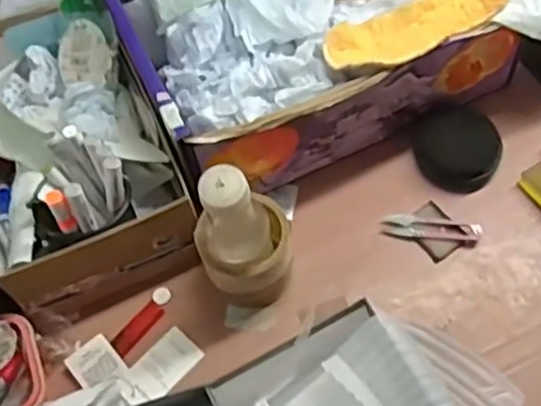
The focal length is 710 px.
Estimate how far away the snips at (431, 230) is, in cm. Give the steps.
Endpoints: (380, 224), (482, 235)
True size ≈ 10.8 cm
Size in the image = √((482 - 380)² + (235 - 224)²) = 103 px
Depth = focal length · true size / size in the image = 710 · 10.8 / 103 = 74.4 cm
